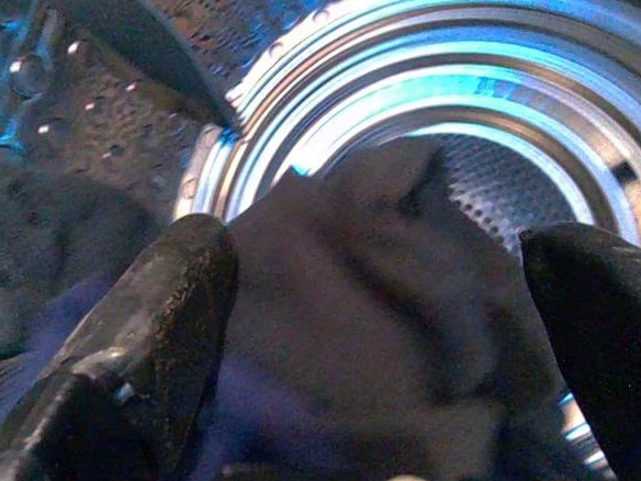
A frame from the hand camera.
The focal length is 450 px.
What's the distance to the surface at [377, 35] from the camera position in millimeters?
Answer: approximately 507 mm
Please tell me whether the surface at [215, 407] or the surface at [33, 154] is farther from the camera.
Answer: the surface at [33, 154]
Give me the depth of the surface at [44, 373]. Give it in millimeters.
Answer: approximately 53 mm
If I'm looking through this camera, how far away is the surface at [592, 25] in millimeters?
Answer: approximately 436 mm
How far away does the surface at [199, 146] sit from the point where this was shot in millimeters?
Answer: approximately 485 mm
